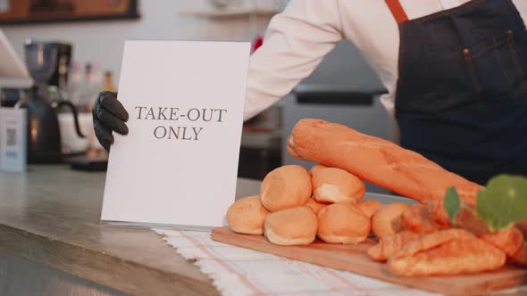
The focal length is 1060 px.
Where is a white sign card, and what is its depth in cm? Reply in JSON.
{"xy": [178, 134], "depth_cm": 173.4}
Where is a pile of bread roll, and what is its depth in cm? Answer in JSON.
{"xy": [313, 208], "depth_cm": 155.1}
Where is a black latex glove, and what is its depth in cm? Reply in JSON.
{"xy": [108, 118], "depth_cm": 175.6}
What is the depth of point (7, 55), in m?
2.520
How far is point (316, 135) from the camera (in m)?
1.604
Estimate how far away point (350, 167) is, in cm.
157.0
